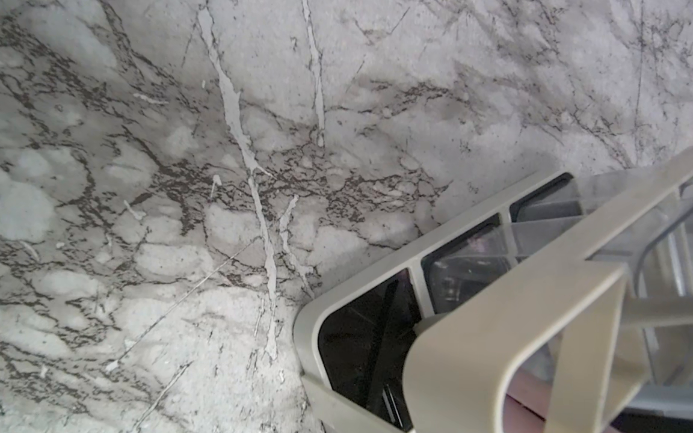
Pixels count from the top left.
Which lies at the greater depth: the spot at pixel x=305, y=100 or the spot at pixel x=241, y=375? spot at pixel x=305, y=100
Distance of the spot at pixel x=174, y=37 from camera < 10 inches? Reply YES or NO. YES
Looking at this photo, would you say the spot at pixel x=488, y=76 is nearer to the camera than the spot at pixel x=157, y=234? Reply YES or NO. NO
How far is the spot at pixel x=241, y=375 from the spot at pixel x=157, y=234, in inches? Leave out the unit. 2.8
Give the depth of the spot at pixel x=283, y=313 relative to the camera. Give it in inches. Leave out the unit. 7.5
how far away is the spot at pixel x=435, y=177 from the camera in this shot
Give it in inches. Leave out the unit. 10.0
